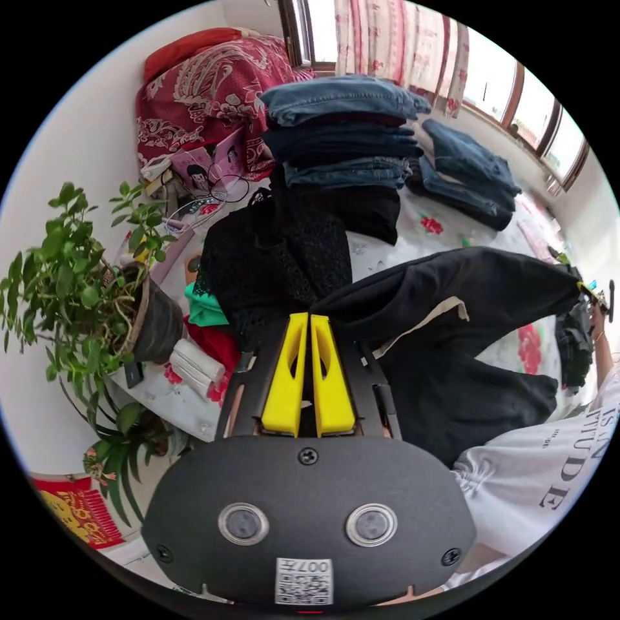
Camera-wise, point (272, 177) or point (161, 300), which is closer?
Point (161, 300)
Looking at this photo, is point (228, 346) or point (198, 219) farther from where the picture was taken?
Point (198, 219)
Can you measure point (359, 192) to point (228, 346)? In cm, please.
46.7 centimeters
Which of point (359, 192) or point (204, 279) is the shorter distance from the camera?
Point (204, 279)
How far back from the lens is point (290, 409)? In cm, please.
6.6 centimeters
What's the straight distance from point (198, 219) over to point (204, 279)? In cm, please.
36.9 centimeters
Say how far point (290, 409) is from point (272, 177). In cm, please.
51.5 centimeters
